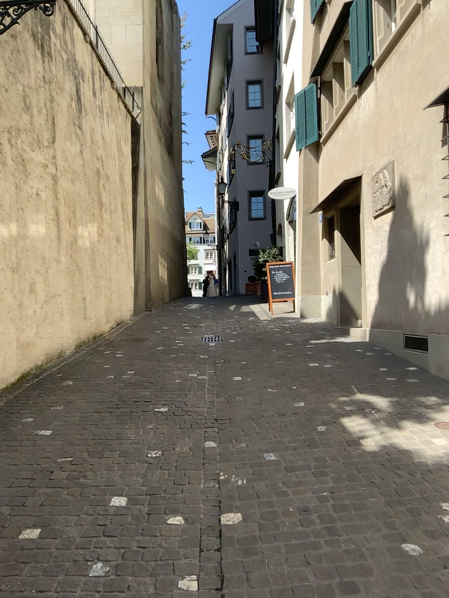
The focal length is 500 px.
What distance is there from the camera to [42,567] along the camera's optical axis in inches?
90.0

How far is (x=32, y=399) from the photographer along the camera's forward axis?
479cm

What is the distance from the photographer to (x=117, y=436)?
151 inches

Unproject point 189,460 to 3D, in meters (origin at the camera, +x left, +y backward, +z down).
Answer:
(0.25, -3.44, 1.12)

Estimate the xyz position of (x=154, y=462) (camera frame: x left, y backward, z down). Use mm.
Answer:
(485, -3404, 1128)

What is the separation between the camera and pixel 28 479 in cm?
315

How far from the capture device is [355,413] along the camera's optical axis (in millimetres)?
4250

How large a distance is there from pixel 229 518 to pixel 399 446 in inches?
59.0

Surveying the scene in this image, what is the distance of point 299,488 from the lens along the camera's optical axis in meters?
3.00

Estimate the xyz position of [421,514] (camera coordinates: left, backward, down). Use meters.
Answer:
(-1.05, -2.67, 1.16)

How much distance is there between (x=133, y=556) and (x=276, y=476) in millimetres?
1087

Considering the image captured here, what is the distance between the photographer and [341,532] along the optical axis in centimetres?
252

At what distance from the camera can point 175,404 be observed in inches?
182

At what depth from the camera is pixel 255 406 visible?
4535mm

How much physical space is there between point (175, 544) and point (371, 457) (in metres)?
1.53
